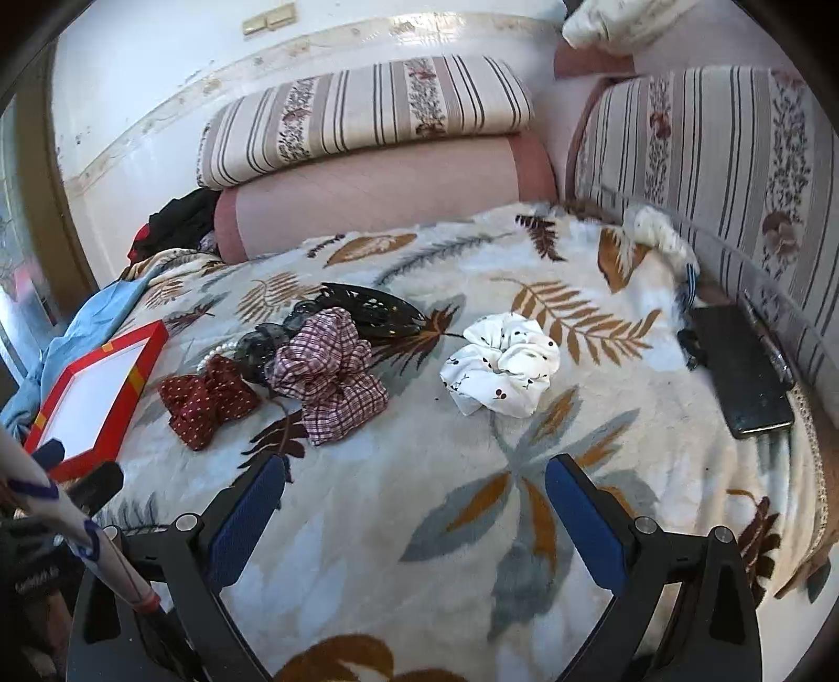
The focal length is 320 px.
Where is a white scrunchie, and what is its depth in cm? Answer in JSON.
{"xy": [485, 370], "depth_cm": 19.2}
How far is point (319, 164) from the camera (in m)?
0.562
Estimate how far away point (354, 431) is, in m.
0.218
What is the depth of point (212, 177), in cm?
52.0
